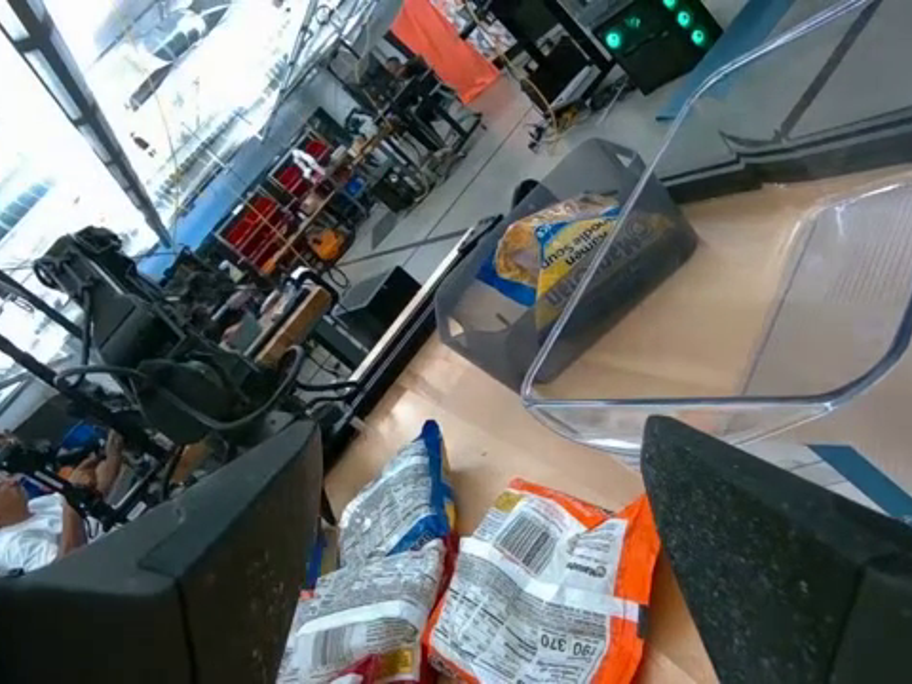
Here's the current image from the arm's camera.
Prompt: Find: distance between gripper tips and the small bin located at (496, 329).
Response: approximately 42.3 centimetres

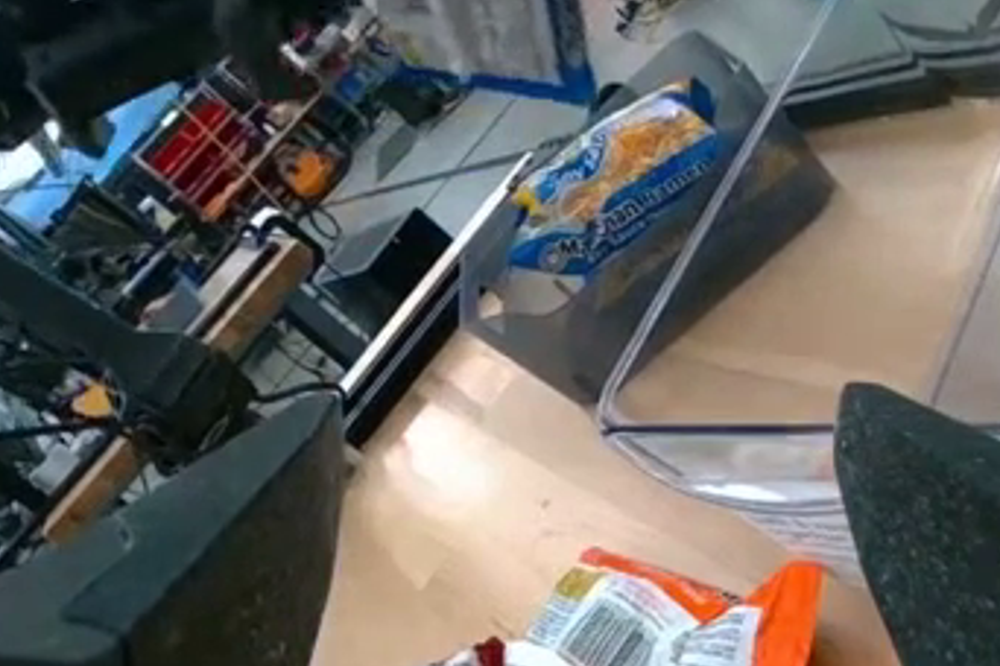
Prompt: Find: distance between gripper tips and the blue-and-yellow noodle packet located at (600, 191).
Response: approximately 39.4 centimetres

